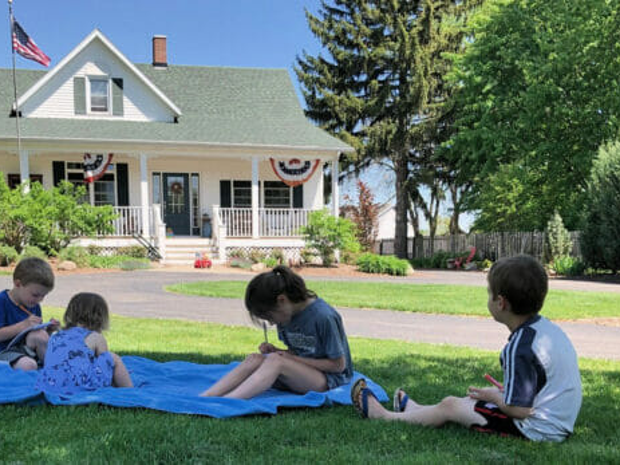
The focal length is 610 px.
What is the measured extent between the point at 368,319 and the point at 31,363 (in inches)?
210

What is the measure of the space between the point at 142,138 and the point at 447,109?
1709cm

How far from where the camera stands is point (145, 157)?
1954 centimetres

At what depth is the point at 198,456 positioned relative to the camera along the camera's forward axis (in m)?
2.81

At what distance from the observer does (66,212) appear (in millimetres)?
16414

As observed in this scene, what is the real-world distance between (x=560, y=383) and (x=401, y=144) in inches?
1113

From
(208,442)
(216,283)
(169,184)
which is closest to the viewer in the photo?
(208,442)

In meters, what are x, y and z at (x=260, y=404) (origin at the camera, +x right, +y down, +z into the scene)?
(-0.30, 1.04, 3.70)

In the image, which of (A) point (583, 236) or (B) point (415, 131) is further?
(B) point (415, 131)

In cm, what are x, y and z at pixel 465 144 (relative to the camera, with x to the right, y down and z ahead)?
(700, -400, 2802)

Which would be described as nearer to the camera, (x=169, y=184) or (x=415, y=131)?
(x=169, y=184)

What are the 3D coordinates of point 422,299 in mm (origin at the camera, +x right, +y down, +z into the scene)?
(2057, 1231, 11358)

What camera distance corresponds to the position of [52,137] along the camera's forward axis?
18.5m

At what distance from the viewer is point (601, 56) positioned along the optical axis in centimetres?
2308

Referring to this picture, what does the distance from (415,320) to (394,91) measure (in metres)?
23.7

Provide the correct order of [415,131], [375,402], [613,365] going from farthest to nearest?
[415,131]
[613,365]
[375,402]

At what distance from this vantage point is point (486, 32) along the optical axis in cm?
2700

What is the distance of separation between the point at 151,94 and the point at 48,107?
3.45 metres

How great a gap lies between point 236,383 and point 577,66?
23823 millimetres

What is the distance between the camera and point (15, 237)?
1625 centimetres

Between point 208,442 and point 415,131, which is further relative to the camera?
point 415,131

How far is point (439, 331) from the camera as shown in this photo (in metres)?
7.99

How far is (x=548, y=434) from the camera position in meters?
3.08
